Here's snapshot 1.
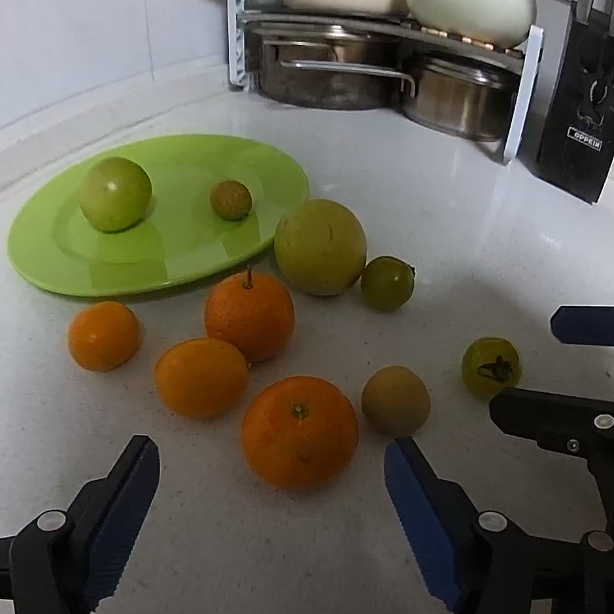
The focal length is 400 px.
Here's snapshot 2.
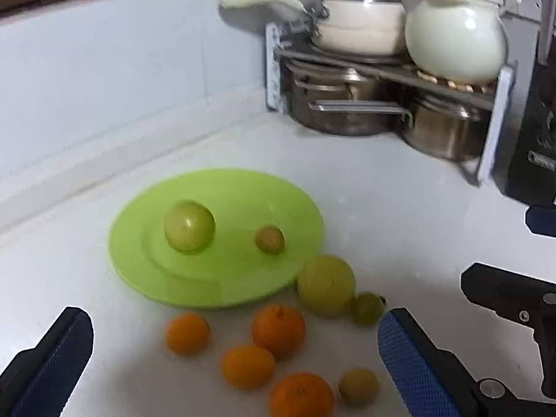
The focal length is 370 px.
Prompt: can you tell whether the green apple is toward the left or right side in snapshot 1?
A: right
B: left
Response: B

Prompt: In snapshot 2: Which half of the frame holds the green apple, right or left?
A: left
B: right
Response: A

